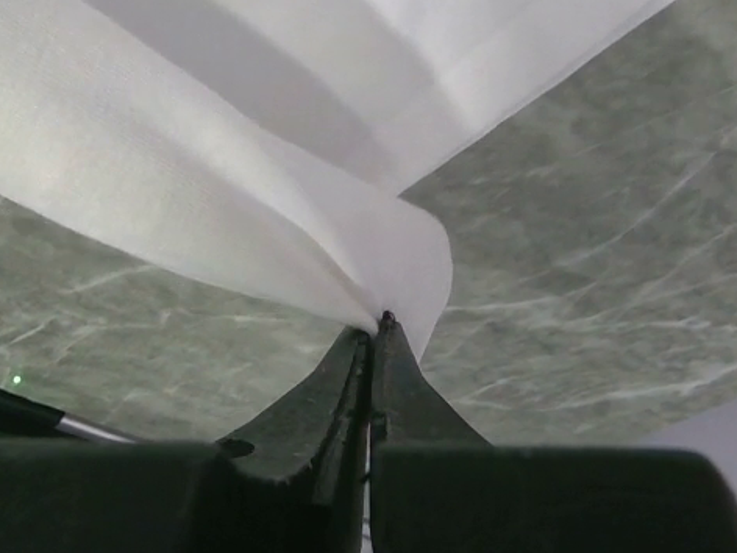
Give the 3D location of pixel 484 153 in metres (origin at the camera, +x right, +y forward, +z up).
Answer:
(0.036, 0.186, 0.038)

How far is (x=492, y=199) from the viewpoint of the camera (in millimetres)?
200

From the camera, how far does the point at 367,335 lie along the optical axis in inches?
5.25

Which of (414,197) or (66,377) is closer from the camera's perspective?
(414,197)

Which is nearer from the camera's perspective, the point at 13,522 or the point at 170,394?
the point at 13,522

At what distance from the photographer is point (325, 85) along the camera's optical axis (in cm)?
16.7

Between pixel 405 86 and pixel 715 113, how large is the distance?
0.095 m

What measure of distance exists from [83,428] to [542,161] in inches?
9.65

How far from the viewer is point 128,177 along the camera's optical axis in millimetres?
172

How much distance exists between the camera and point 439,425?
84 mm

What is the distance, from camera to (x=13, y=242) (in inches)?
8.17

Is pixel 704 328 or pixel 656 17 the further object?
pixel 704 328

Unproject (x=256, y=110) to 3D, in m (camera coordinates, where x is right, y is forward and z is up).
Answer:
(-0.031, 0.172, 0.047)

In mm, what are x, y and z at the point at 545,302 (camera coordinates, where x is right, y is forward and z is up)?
(70, 240, -10)

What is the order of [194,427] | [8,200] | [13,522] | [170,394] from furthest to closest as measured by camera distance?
[194,427] > [170,394] > [8,200] > [13,522]

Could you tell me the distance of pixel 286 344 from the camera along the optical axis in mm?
255

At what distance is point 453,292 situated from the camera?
23.4 centimetres

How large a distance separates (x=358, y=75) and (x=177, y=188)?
0.058 m

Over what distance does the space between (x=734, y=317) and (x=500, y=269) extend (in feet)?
0.369

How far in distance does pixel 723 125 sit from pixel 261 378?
20.3 cm

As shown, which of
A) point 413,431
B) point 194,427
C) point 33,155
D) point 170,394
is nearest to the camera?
point 413,431

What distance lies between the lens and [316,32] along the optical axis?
15.6cm

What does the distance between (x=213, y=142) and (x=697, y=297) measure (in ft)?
0.644
